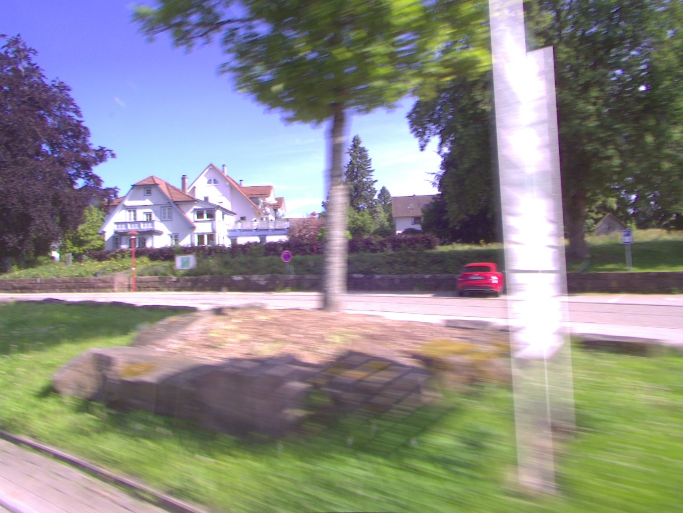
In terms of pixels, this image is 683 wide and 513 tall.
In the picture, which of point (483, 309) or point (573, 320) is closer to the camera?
point (573, 320)

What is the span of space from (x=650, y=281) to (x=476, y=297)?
313 inches

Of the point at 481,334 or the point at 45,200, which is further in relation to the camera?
the point at 45,200

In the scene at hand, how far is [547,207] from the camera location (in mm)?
2939

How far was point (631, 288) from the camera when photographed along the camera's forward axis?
60.9 feet

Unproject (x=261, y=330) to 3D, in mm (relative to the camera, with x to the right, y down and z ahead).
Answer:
(-899, 801, 4726)

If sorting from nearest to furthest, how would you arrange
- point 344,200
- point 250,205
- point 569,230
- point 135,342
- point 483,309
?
point 135,342 → point 344,200 → point 483,309 → point 569,230 → point 250,205

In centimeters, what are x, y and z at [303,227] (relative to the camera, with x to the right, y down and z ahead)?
(-388, -287, 4360)

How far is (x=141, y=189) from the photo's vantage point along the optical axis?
45.3m

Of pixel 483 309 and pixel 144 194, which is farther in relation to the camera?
pixel 144 194

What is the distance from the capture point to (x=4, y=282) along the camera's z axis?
86.3 ft

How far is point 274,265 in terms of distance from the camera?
89.2ft

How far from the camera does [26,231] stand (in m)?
29.3

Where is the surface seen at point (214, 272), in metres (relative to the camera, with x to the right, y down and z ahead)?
(-7.80, 0.93, 25.91)

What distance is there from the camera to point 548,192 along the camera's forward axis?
9.93 feet

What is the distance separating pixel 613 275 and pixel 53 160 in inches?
1451

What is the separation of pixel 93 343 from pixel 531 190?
5942mm

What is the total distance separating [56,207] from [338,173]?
107ft

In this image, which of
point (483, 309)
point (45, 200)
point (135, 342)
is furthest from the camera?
point (45, 200)

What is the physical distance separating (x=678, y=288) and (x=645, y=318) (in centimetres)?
957

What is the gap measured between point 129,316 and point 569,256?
22.3 metres

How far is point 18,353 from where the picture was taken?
5.50m

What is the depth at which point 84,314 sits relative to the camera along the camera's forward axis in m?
7.91
